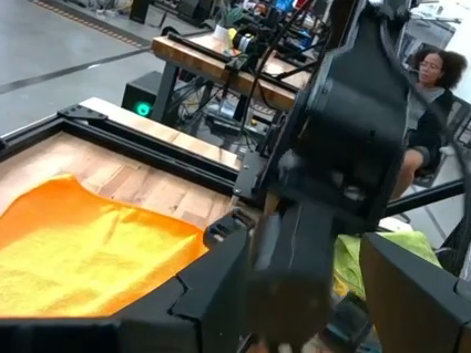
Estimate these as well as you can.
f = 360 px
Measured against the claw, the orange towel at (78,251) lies left.
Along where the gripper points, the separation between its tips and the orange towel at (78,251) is 25.0 centimeters.
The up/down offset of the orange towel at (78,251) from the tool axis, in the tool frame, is 14.6 centimeters down.
